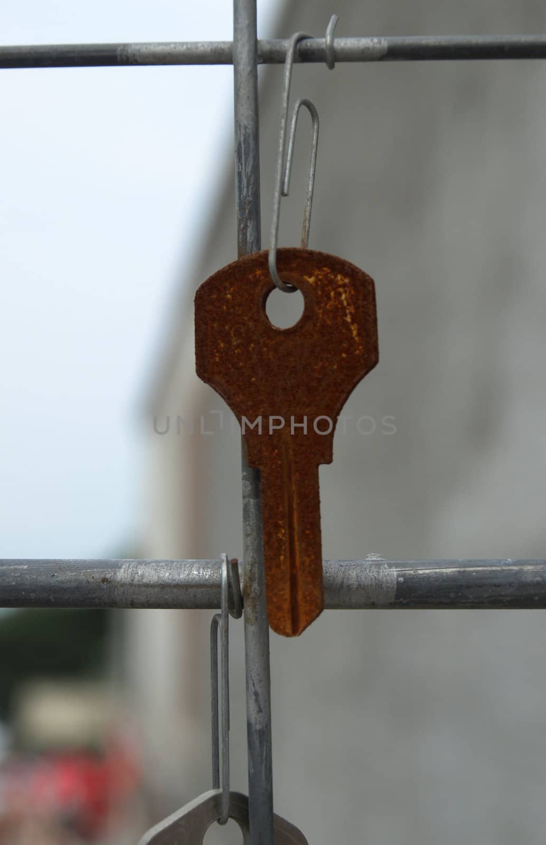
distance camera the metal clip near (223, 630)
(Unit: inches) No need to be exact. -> 7
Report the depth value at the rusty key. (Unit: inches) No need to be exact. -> 6
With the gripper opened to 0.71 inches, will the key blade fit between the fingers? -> yes
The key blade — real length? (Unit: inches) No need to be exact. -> 1
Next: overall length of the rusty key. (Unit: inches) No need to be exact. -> 2
